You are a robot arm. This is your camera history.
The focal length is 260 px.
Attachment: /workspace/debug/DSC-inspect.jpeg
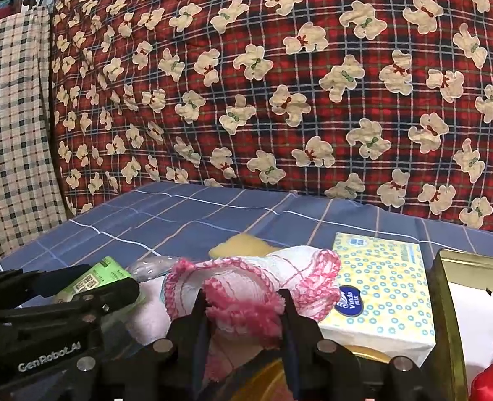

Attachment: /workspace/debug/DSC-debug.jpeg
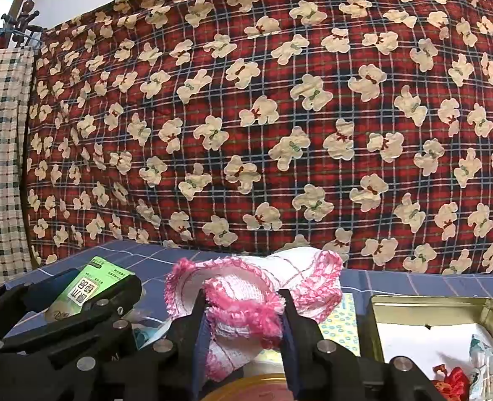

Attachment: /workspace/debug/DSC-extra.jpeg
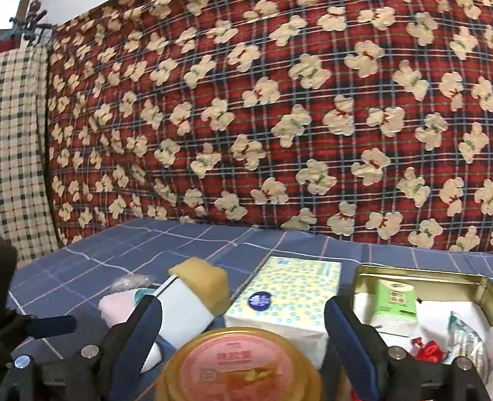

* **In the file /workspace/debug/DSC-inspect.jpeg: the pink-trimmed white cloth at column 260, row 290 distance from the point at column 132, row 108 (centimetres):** 61.7
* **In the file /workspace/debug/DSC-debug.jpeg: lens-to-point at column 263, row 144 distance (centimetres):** 47.3
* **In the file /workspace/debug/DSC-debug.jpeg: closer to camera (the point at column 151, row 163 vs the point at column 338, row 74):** point at column 338, row 74
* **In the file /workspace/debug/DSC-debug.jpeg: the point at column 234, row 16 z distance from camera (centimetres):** 46.8
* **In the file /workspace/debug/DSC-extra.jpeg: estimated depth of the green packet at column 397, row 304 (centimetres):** 21.8
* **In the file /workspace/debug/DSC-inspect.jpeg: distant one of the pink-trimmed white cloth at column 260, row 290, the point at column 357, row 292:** point at column 357, row 292
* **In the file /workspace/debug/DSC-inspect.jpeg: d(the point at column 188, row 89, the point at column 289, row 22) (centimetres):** 24.1
